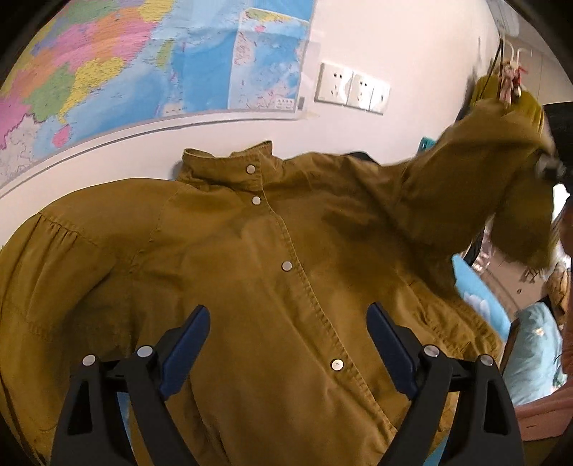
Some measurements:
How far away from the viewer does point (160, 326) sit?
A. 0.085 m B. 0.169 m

B

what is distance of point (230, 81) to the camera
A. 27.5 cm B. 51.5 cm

A

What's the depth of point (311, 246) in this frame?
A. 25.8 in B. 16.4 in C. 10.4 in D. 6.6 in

C

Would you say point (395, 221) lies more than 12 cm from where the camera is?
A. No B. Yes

B

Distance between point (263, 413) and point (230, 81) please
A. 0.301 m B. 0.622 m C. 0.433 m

C

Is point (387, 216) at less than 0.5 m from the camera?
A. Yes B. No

A

